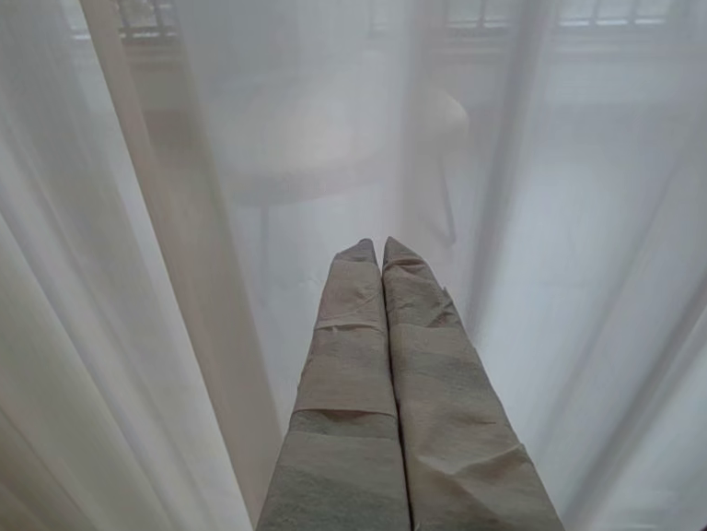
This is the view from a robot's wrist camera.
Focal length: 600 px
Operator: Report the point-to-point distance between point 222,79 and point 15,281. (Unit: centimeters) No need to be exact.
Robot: Point 222,79 and point 15,281 are 25 centimetres apart.
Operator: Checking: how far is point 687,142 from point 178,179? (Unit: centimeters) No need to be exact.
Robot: Measured point to point, point 687,142 and point 178,179 are 38 centimetres apart.
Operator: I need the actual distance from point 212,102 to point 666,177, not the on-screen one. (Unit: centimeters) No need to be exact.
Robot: distance from point 212,102 to point 666,177 is roughly 35 centimetres
